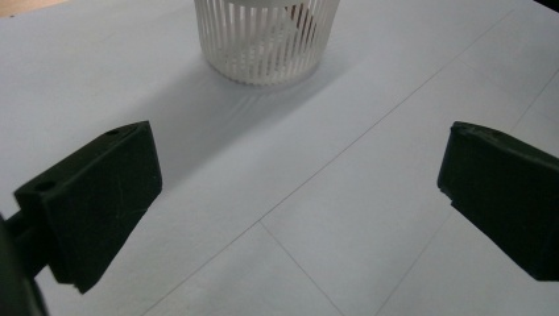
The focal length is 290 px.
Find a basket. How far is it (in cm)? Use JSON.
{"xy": [266, 40], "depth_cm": 21.4}
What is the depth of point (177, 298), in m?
0.166
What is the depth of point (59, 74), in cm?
23.9
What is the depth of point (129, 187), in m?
0.075
